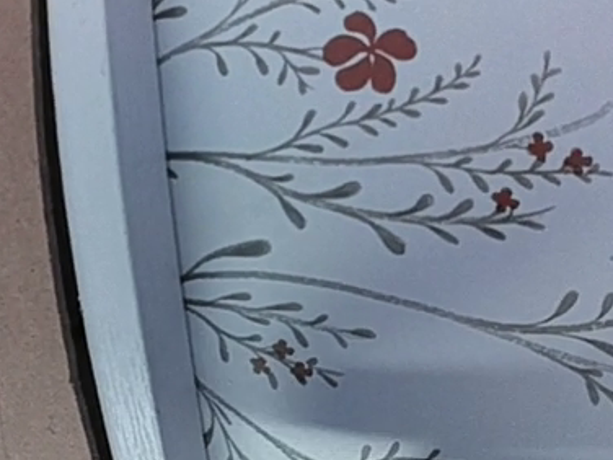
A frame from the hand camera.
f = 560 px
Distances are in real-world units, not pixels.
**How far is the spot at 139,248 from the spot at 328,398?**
1.8 inches.

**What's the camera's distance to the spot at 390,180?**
3.6 inches.

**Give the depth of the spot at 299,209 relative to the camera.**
3.9 inches.

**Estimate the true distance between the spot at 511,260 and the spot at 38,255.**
3.8 inches.

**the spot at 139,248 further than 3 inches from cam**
Yes.

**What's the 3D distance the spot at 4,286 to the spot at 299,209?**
3.0 inches.

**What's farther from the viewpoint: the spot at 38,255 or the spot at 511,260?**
The spot at 38,255.

